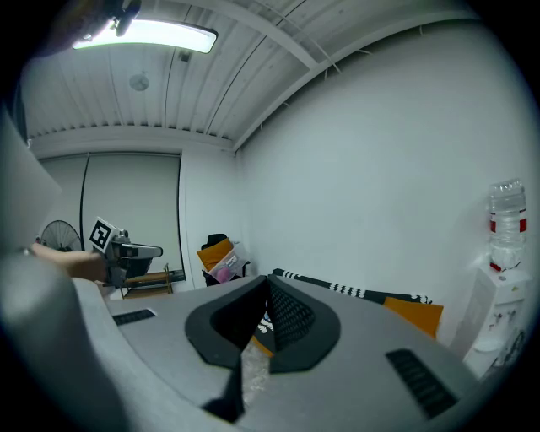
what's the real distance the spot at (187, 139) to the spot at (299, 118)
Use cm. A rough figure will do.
approximately 191 cm
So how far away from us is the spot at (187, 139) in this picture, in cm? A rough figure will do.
approximately 186 cm
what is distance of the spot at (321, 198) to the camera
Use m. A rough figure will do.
approximately 1.13 m
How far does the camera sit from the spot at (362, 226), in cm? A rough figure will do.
approximately 84 cm
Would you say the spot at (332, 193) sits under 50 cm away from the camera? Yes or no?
no
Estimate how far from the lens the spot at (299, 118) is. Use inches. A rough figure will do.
approximately 50 in
